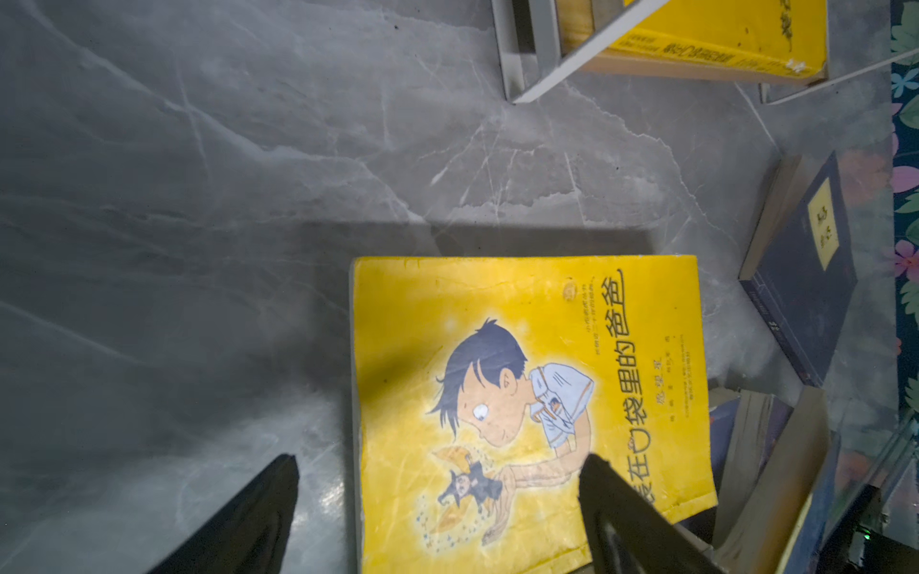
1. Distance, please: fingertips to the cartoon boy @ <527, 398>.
0.072 meters
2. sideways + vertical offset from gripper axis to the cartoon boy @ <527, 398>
right: 0.042 meters; down: 0.023 meters
